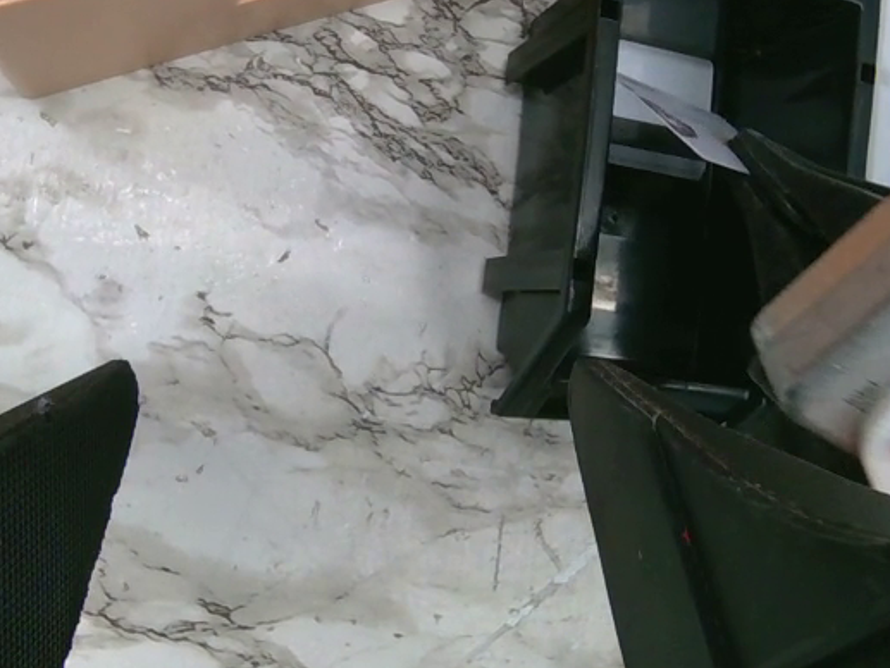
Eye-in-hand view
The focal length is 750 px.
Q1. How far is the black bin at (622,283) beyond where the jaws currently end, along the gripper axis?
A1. 0.134 meters

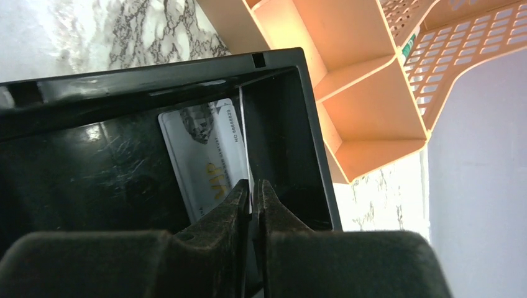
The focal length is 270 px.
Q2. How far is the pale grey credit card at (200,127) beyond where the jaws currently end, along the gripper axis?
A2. 0.051 meters

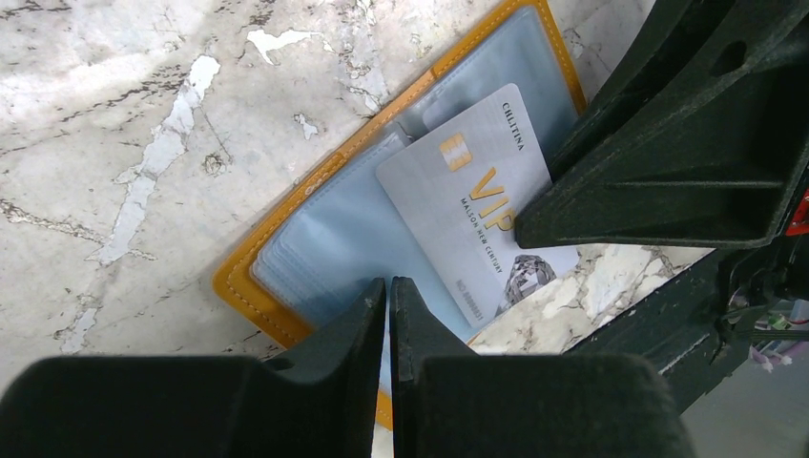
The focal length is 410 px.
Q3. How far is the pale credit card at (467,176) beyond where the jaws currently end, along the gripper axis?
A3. 0.027 meters

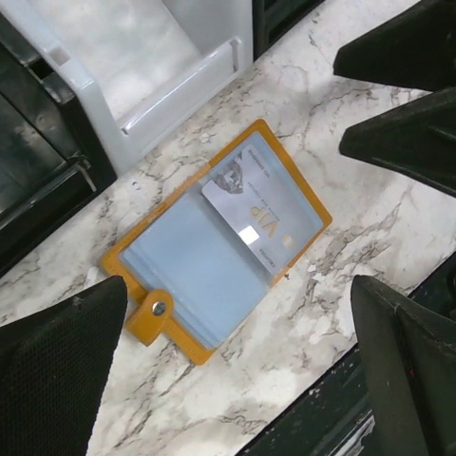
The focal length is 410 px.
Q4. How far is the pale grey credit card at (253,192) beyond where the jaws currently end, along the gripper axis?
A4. 0.139 meters

